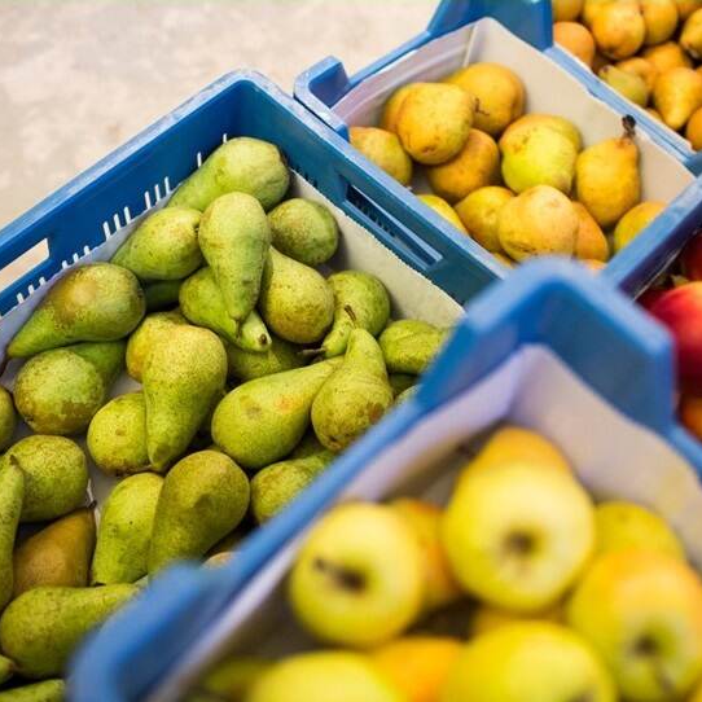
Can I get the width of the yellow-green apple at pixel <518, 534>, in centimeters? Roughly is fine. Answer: about 6 cm
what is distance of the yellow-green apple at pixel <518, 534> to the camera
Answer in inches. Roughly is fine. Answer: about 23 in
